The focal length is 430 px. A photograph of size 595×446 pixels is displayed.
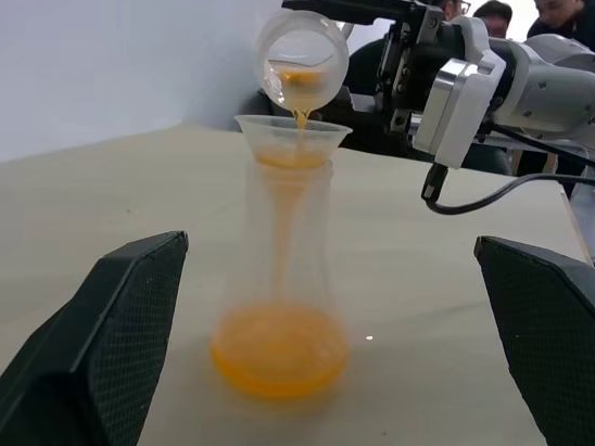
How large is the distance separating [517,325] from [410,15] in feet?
0.699

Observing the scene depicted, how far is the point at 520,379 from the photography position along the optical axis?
8.2cm

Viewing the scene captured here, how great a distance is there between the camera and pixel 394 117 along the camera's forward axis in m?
0.266

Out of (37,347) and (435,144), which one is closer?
(37,347)

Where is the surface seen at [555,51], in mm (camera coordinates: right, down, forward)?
(174, -116, 284)

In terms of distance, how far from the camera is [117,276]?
0.070m

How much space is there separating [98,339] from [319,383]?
0.740ft

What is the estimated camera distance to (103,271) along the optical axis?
0.073 meters

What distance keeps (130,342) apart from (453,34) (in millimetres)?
253

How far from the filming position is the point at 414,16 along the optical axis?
0.243 meters

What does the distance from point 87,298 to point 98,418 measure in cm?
1.8

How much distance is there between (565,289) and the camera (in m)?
0.070

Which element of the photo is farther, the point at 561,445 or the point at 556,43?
the point at 556,43

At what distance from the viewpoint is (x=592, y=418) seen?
63 mm

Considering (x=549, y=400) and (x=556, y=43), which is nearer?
(x=549, y=400)

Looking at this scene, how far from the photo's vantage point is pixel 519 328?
0.082 meters

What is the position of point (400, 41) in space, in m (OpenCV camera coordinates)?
(0.061, -0.108, 0.254)

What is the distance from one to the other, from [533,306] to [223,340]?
0.231 metres

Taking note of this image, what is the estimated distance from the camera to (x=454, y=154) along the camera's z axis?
8.64 inches

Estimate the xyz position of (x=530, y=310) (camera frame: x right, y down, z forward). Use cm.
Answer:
(4.3, 1.6, 7.9)
